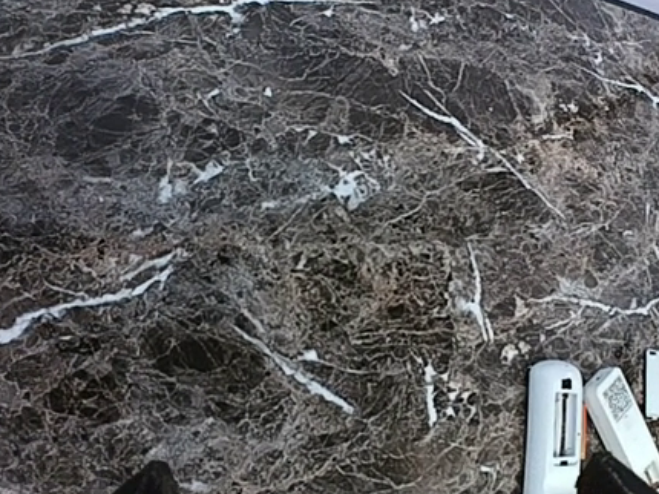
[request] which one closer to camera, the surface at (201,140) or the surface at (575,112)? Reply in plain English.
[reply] The surface at (201,140), by the look of it.
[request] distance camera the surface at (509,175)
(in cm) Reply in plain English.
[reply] 39.5 cm, roughly.
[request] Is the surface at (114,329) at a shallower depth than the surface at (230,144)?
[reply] yes
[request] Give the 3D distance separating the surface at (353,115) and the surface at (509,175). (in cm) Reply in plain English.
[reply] Just about 13.5 cm.
